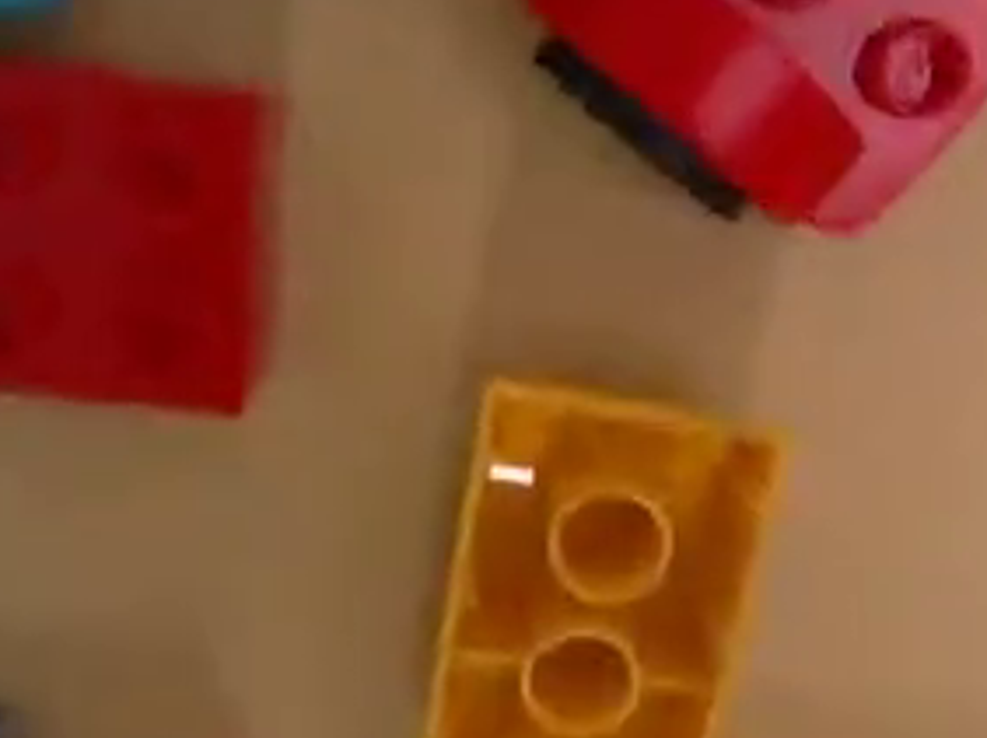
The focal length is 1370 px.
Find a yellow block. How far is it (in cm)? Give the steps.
Pixel: (614, 515)
Opposite edges: (442, 640), (724, 691)
Size in the image = sqrt((724 - 442)^2 + (691 - 640)^2) = 287 px
True size: about 3.2 cm
Distance from the camera = focal length * true size / size in the image = 1370 * 3.2 / 287 = 15.3 cm
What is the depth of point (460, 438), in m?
0.17
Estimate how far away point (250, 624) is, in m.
0.17
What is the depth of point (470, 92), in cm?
15.3
